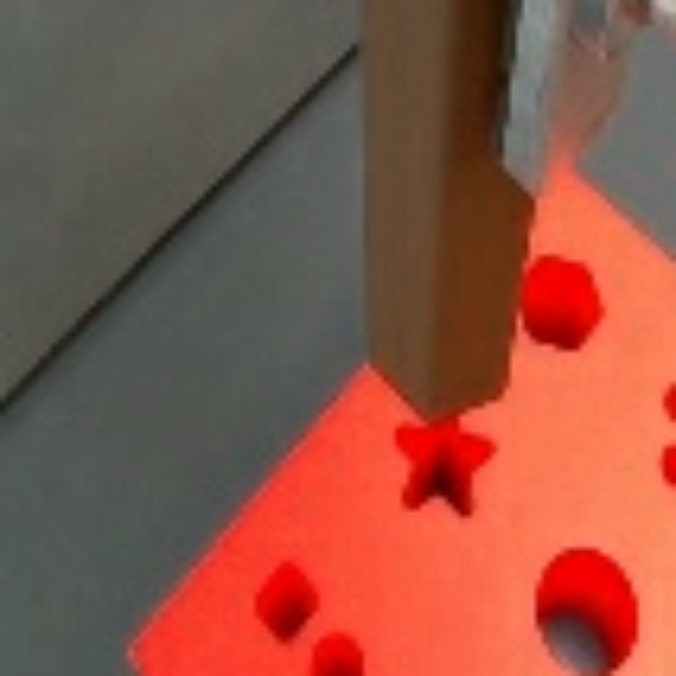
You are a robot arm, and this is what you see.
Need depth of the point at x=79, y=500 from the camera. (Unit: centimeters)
43.1 cm

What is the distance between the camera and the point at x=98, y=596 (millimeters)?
414 mm

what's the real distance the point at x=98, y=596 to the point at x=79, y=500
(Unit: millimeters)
34 mm

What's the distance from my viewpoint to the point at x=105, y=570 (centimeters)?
41.8 cm

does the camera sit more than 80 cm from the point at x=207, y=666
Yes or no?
No

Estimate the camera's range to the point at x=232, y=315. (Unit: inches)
18.2 in

